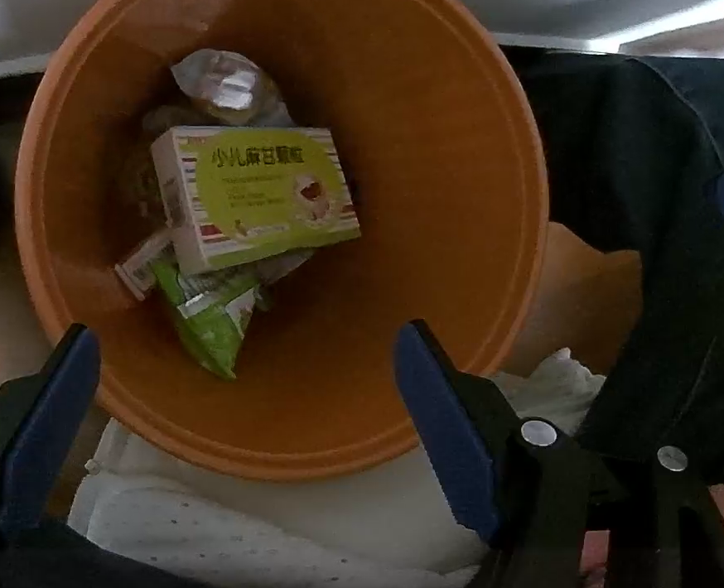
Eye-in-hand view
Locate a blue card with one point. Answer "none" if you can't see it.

none

Please report how much more distance separates the camera from the orange waste bin seen at 462,297 than from the spot at pixel 45,112. Answer "none" if you can't see it.

~0.137 meters

At which pixel can you see a green wrapper, and how far away, in m? Answer "none" if you can't see it.

209,322, 0.287 meters

At what distance from the camera does the spot at pixel 3,245 appear?

~0.336 meters

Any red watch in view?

Nope

